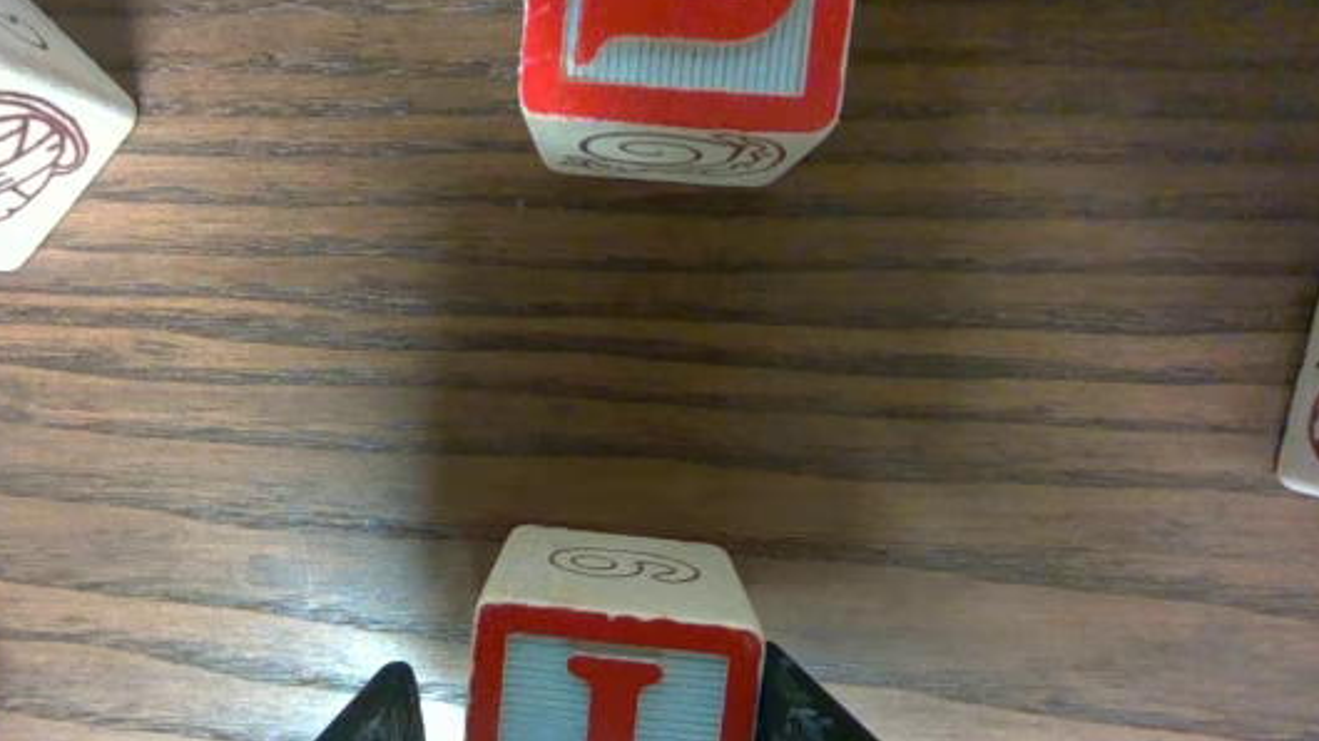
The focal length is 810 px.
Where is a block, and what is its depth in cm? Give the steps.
Location: (613, 687)
Opposite edges: (470, 689), (753, 719)
Apparent size = sqrt((753 - 470)^2 + (719 - 689)^2) = 285 px
Real size ≈ 2.8 cm
Depth = focal length * real size / apparent size = 810 * 2.8 / 285 = 8.0 cm
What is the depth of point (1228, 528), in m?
0.106
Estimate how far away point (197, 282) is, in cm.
11.0
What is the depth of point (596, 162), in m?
0.096
